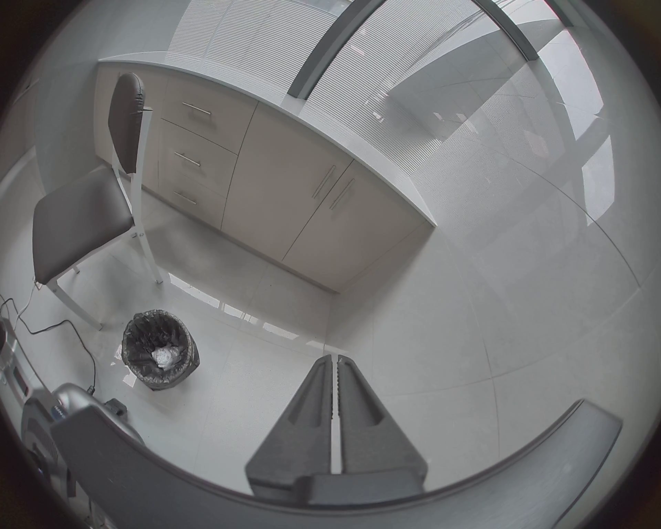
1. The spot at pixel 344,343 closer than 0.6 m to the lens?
No
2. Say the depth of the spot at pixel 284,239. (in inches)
Somewhere near 33.5 in.
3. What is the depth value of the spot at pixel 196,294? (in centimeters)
Around 73.2 cm.
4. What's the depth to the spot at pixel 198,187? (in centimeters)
Estimated at 67.6 cm.
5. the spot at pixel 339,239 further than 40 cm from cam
Yes
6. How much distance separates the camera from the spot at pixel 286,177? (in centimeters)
Maybe 62.1 cm.
